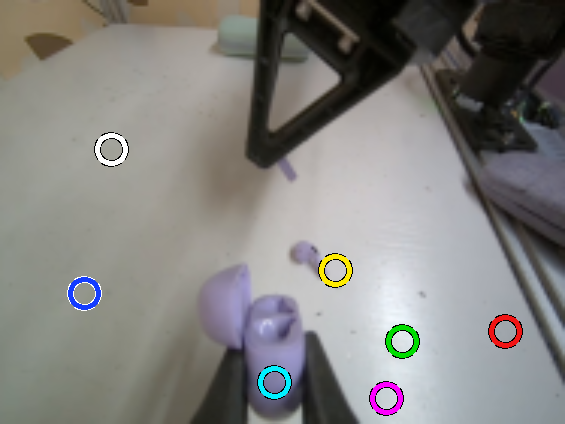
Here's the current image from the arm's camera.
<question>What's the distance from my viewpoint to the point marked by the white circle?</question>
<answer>28.5 centimeters</answer>
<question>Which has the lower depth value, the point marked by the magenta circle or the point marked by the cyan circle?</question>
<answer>the point marked by the cyan circle</answer>
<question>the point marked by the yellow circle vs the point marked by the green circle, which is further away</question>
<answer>the point marked by the yellow circle</answer>
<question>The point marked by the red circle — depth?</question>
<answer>17.5 centimeters</answer>
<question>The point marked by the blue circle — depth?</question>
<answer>18.1 centimeters</answer>
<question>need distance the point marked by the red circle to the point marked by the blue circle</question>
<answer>31.7 centimeters</answer>
